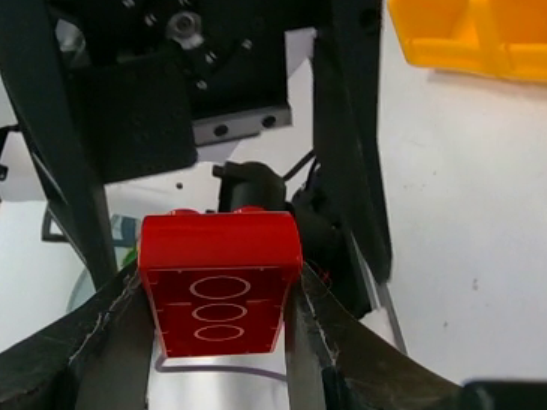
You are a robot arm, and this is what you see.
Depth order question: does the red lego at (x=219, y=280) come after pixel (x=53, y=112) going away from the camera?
No.
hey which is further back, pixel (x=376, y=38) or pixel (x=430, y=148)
pixel (x=430, y=148)
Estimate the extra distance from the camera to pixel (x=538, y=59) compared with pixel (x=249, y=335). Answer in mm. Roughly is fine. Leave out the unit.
270
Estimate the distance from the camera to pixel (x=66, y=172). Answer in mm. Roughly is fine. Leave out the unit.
175
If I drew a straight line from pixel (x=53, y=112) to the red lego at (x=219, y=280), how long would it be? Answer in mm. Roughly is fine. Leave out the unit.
84
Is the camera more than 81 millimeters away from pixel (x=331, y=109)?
Yes.
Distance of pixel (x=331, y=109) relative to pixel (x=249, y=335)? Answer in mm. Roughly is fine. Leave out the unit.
84
